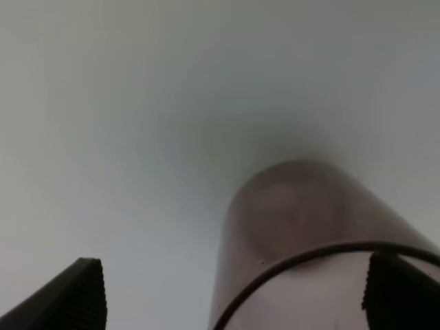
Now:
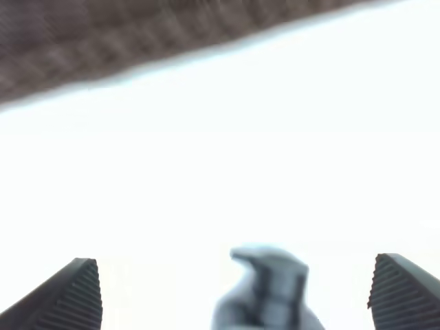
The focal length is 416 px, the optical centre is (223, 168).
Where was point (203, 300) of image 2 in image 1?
out of view
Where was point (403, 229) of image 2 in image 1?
out of view
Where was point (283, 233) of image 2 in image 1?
out of view
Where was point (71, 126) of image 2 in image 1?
out of view
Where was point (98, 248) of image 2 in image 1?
[422, 151]
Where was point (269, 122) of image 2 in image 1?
out of view
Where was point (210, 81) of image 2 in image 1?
out of view
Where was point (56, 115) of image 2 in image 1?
out of view
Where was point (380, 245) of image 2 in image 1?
out of view
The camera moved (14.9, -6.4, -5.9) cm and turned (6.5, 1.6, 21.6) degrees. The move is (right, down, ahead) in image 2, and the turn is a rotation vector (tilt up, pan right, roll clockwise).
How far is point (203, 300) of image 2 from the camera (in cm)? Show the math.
Same point in image 1: out of view, so can't triangulate
Estimated depth ≈ 25.4 cm
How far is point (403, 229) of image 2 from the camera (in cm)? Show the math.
Same point in image 1: out of view, so can't triangulate
Estimated depth ≈ 25.9 cm
